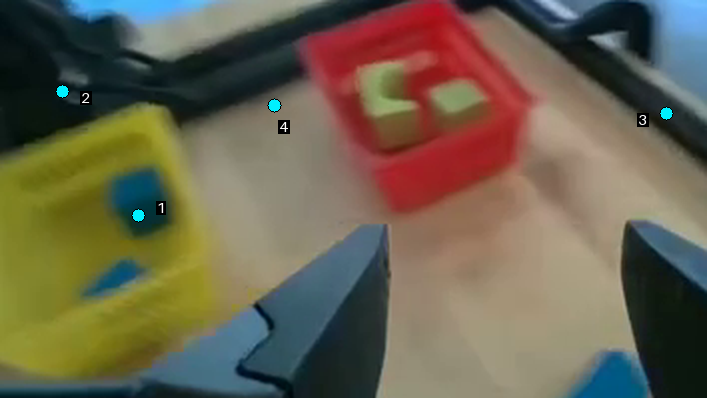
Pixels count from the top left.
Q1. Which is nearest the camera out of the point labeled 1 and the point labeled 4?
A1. the point labeled 1

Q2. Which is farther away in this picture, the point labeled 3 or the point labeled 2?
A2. the point labeled 2

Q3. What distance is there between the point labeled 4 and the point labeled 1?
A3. 14.2 cm

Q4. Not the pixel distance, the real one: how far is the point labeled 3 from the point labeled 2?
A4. 42.1 cm

